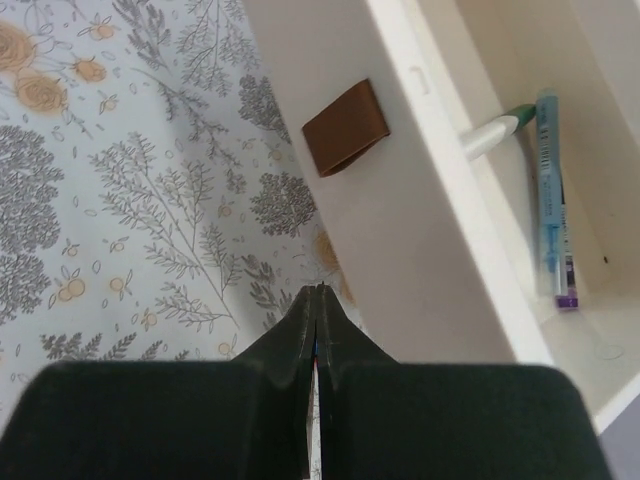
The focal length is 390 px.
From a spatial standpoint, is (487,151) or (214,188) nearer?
(487,151)

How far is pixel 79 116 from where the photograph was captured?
0.284 meters

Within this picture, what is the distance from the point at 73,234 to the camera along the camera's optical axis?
0.265 metres

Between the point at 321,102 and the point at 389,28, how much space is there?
0.132 ft

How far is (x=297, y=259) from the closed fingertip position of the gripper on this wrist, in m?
0.187

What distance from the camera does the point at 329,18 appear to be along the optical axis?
136 millimetres

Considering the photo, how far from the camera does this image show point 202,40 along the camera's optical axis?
343 millimetres

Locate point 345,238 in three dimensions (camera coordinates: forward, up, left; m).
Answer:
(0.167, 0.003, -0.011)

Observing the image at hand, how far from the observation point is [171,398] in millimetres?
32

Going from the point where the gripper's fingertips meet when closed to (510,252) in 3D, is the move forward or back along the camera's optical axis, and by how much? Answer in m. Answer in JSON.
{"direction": "forward", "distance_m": 0.065}

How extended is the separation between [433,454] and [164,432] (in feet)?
0.068

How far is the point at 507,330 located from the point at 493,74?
0.610 ft

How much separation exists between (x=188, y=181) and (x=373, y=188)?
0.687 feet

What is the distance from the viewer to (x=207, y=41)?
345 mm

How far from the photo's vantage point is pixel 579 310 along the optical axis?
212 millimetres

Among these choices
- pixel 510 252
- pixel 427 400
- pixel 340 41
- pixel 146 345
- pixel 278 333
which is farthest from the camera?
pixel 146 345

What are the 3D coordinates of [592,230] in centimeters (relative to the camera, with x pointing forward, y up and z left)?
(24.5, 0.9, -17.2)

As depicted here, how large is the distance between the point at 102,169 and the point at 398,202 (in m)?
0.241

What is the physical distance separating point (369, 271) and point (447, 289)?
0.040 metres

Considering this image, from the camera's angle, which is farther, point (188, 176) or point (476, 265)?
point (188, 176)

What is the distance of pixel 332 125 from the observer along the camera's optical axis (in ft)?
0.459

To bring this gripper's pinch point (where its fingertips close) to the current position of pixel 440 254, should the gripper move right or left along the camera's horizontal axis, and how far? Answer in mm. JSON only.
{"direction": "right", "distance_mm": 39}

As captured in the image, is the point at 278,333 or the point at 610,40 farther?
the point at 610,40

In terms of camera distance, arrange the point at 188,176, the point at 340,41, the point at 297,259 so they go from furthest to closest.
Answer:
the point at 297,259
the point at 188,176
the point at 340,41

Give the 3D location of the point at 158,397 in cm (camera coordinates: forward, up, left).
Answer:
(3.2, -1.3, 1.3)

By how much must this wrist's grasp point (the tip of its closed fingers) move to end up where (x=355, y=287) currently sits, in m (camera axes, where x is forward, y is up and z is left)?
(0.024, 0.000, -0.017)

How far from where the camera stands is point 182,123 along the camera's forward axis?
31.8 centimetres
